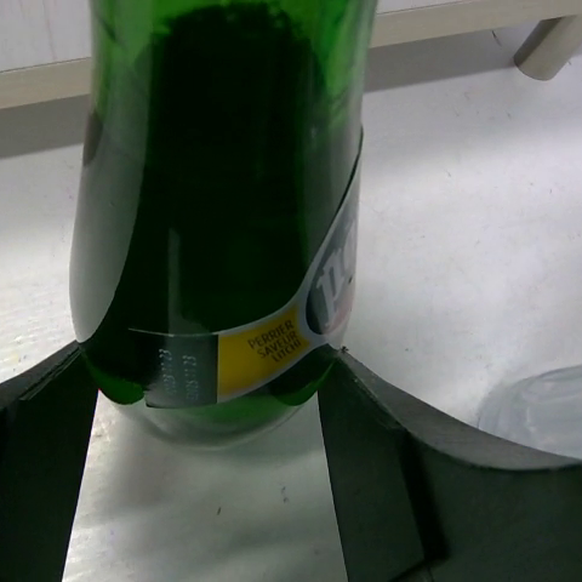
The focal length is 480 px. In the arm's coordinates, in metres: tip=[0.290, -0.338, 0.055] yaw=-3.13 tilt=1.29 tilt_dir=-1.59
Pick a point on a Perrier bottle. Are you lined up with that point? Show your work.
Perrier bottle: pixel (238, 327)
Going straight down, the gripper lands at: (210, 350)
Gap right in the picture ≈ 0.003 m
Gap up in the picture ≈ -0.007 m, ignoring height (the point only appears above the landing spot because of the viewpoint)
Picture right, in the arm's axes = (cos(yaw), sin(yaw)) = (cos(-3.13), sin(-3.13)) = (-1.000, -0.012)
Picture up, in the arm's axes = (-sin(yaw), cos(yaw)) = (0.012, -1.000)
Move = gap right × picture right + gap up × picture up = 0.003 × (-1.000, -0.012) + (-0.007) × (0.012, -1.000) = (-0.003, 0.007) m
Goal = tip + move = (0.290, -0.338) + (-0.003, 0.007) = (0.287, -0.331) m
Distance to move = √((-0.003)² + 0.007²) = 0.008 m
Lined up (within 0.02 m)? 0.008 < 0.02, so yes
